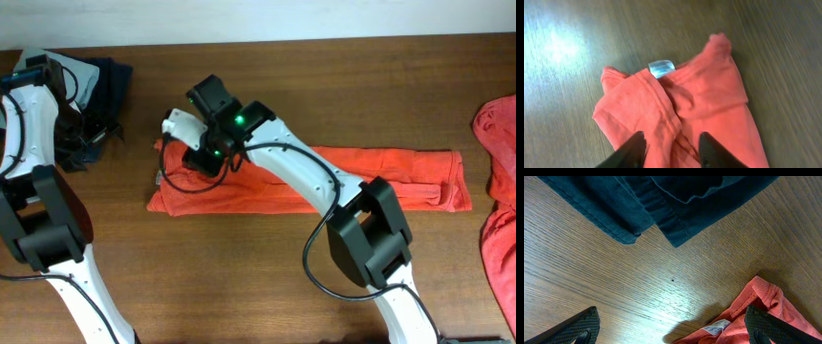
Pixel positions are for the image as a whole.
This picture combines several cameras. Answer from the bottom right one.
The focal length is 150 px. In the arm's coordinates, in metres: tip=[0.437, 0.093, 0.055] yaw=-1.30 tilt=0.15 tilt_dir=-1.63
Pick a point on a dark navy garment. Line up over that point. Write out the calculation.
Dark navy garment: at (677, 208)
Going straight down, the gripper lands at: (663, 263)
Gap right in the image ≈ 0.006 m
Gap up in the image ≈ 0.060 m
Image right, in the arm's axes = (cos(yaw), sin(yaw)) = (cos(-1.30), sin(-1.30)) = (0.267, -0.964)
Image up, in the arm's axes = (-sin(yaw), cos(yaw)) = (0.964, 0.267)
Move = gap right × image right + gap up × image up = 0.006 × (0.267, -0.964) + 0.060 × (0.964, 0.267) = (0.059, 0.010) m
New position = tip + move = (0.437, 0.093) + (0.059, 0.010) = (0.496, 0.103) m
Distance to move = √(0.059² + 0.010²) = 0.060 m
Already lined up (within 0.02 m)? 0.060 ≥ 0.02, so no
